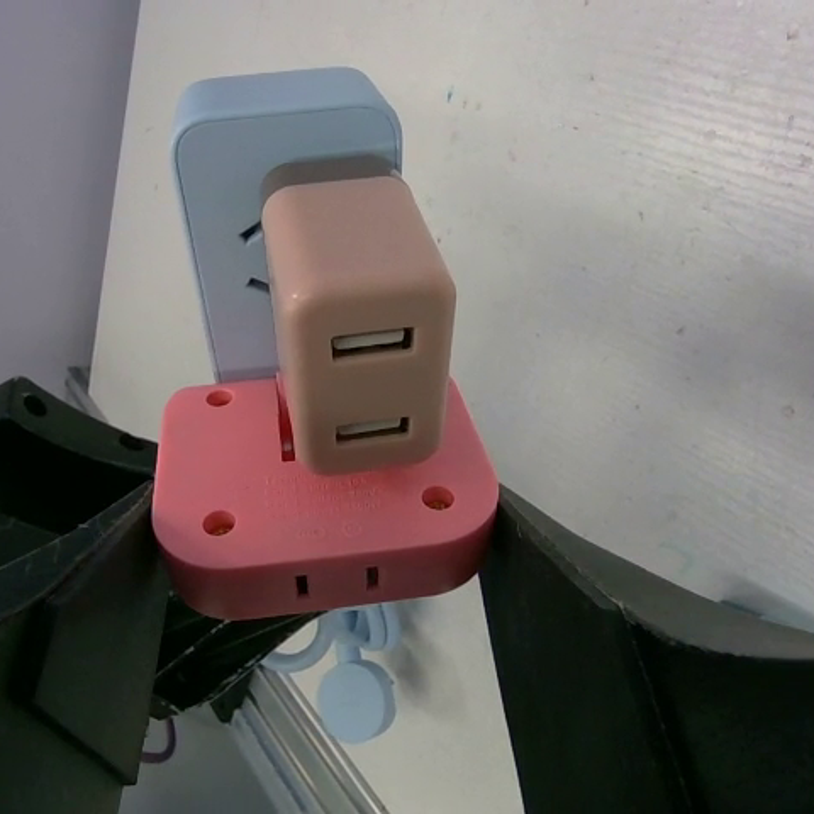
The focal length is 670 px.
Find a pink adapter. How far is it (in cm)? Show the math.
Position in the image: (329, 484)
Opposite edges: (275, 172), (341, 606)
Apparent size = √((341 − 275)² + (606 − 172)²) = 439 px
Actual size ≈ 7.8 cm
Depth = focal length × actual size ÷ apparent size = 670 × 7.8 ÷ 439 = 11.9 cm
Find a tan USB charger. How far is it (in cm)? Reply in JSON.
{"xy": [363, 292], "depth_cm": 9.5}
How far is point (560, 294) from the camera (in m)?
0.261
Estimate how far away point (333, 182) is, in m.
0.111
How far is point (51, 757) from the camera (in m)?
0.081
